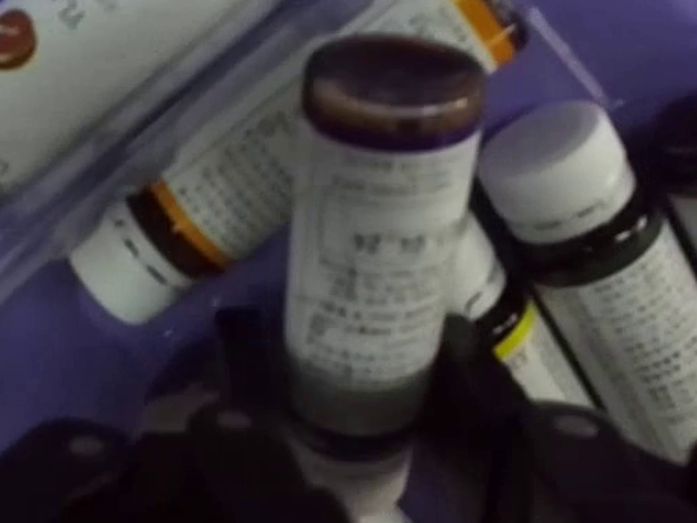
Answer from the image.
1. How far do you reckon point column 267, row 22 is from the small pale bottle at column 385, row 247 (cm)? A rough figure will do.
4 cm
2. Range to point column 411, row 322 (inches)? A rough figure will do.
6 in
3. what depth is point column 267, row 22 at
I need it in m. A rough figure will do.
0.16 m
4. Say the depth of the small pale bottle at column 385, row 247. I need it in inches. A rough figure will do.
5 in
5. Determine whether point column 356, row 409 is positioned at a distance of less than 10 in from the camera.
Yes
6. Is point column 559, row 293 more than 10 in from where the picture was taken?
No
